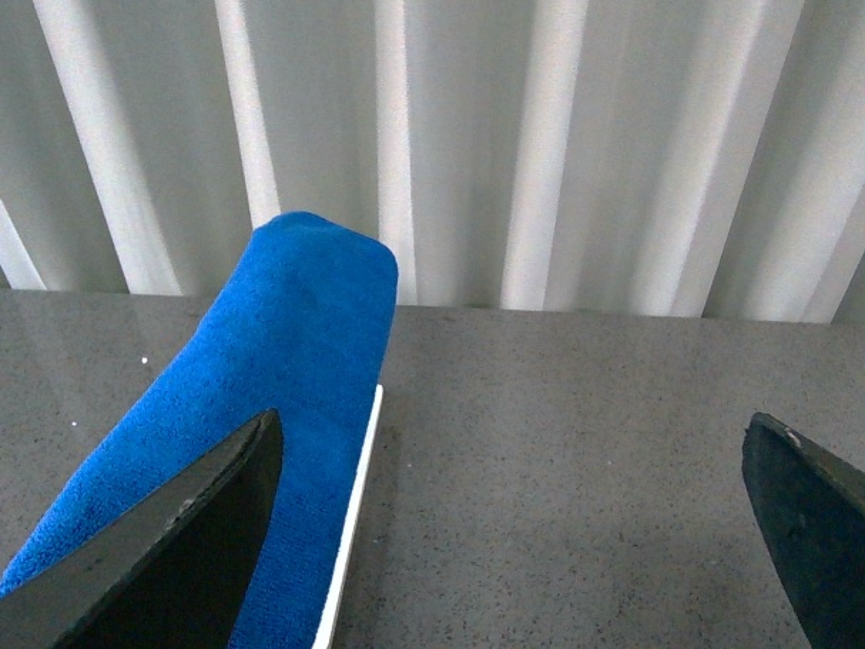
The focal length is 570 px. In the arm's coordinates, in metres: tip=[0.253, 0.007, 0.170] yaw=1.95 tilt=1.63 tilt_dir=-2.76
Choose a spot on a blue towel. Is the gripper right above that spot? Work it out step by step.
Blue towel: pixel (289, 341)
Spot straight below the gripper: below the picture
Gap right in the picture ≈ -0.103 m
Gap up in the picture ≈ 0.213 m
Picture right, in the arm's axes = (cos(yaw), sin(yaw)) = (cos(1.95), sin(1.95)) = (-0.370, 0.929)
Picture up, in the arm's axes = (-sin(yaw), cos(yaw)) = (-0.929, -0.370)
Move = gap right · picture right + gap up · picture up = -0.103 · (-0.370, 0.929) + 0.213 · (-0.929, -0.370) = (-0.160, -0.174) m
Goal = tip + move = (0.253, 0.007) + (-0.160, -0.174) = (0.093, -0.167) m
Distance to move = √((-0.160)² + (-0.174)²) = 0.236 m
Lined up (within 0.02 m)? 0.236 ≥ 0.02, so no
